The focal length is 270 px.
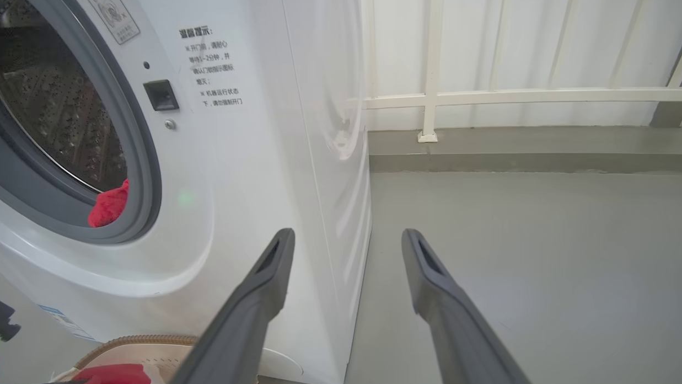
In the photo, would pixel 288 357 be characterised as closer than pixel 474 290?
Yes

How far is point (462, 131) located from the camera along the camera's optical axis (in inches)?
46.53

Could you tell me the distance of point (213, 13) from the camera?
0.161 metres

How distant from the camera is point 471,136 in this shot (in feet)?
3.706

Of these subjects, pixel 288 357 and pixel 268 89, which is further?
pixel 288 357

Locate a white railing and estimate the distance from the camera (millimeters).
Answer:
[434, 94], 1052 millimeters

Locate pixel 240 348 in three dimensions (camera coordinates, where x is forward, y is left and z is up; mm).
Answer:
(59, 23, -36)

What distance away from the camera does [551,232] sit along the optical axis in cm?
70.6

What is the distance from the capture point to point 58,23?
19.6cm

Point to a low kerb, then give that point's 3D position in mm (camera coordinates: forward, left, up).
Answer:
(510, 152), at (975, -609, 143)

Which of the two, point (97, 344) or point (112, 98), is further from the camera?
point (97, 344)

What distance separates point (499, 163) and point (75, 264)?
3.831 ft

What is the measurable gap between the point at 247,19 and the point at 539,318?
0.659 metres

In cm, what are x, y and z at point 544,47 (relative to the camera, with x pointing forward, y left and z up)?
(96.3, -71.4, 50.9)

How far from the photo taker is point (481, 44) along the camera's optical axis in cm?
101.2

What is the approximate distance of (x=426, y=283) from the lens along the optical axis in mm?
79

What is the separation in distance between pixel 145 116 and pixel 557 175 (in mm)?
1168

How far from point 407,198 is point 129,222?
2.555 feet

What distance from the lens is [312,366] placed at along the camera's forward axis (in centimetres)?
37.3
